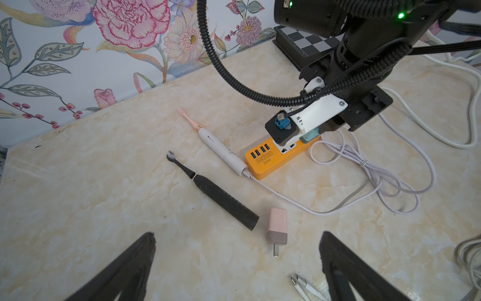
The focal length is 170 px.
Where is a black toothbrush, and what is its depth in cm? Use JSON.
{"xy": [239, 211], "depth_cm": 27.7}
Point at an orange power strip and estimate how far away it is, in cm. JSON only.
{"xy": [266, 158], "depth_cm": 31.0}
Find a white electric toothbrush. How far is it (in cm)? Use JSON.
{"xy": [224, 153], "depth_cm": 33.5}
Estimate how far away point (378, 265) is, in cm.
24.9
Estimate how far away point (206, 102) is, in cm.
42.3
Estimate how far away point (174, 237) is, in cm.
28.5
